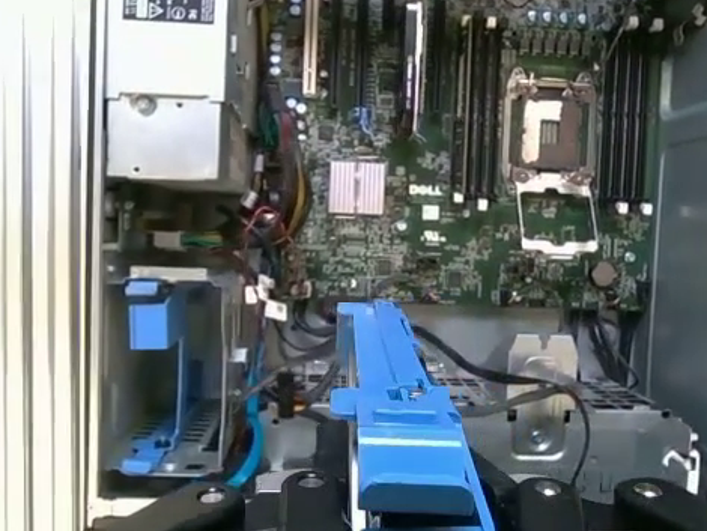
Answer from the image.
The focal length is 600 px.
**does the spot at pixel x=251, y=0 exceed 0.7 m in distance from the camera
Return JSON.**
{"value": false}

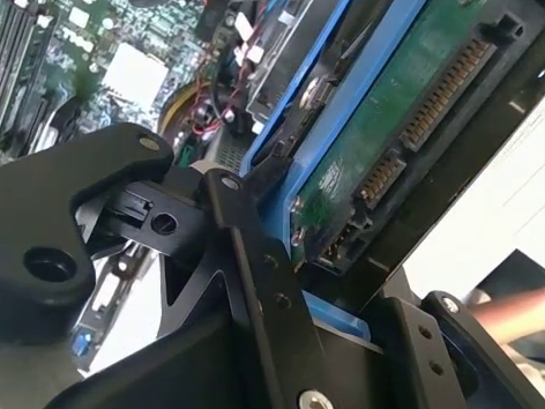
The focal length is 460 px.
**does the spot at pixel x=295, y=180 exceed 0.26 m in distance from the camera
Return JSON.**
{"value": false}

